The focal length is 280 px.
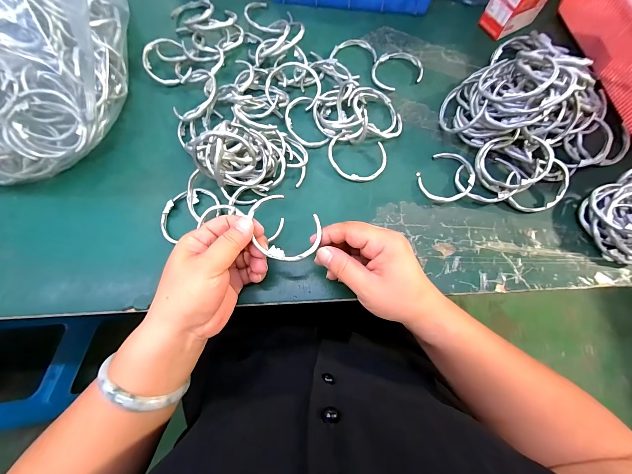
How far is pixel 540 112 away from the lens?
273 mm

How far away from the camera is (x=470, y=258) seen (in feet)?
0.976

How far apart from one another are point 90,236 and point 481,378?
408 millimetres

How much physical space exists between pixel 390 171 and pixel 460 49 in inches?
8.55

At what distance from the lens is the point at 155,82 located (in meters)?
0.356

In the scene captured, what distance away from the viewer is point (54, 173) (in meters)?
0.311

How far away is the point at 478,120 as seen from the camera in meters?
0.304

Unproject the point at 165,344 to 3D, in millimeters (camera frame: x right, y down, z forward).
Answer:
(-113, 80, 208)

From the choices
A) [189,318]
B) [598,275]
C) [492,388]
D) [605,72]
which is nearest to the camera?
[189,318]

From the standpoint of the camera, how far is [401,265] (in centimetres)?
21.8

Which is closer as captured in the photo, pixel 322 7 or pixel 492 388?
pixel 492 388

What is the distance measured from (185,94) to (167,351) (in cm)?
31.0

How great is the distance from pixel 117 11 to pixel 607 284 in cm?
62.1

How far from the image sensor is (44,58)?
0.287 meters

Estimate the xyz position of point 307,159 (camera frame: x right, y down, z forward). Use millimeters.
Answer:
(-10, -90, 320)

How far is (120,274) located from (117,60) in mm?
257

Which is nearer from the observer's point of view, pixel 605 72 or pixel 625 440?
pixel 625 440

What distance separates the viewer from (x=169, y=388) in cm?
22.0

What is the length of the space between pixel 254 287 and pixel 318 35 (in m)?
0.358

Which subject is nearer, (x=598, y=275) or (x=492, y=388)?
(x=492, y=388)

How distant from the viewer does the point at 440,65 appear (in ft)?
1.210

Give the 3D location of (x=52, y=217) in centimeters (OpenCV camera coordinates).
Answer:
(-28.8, -2.1, 30.2)

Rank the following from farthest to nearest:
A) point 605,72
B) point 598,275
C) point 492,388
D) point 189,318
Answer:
point 605,72, point 598,275, point 492,388, point 189,318
